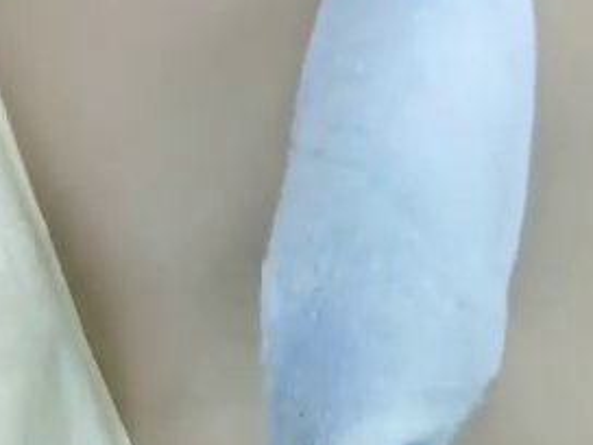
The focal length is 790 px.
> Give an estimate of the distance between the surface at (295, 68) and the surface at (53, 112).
About 10.2 centimetres.
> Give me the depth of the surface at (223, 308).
About 32.4 centimetres.
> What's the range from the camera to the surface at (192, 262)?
About 32.3 centimetres.
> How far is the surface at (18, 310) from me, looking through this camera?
About 27.7 centimetres.
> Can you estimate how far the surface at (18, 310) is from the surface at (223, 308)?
About 8.6 centimetres.
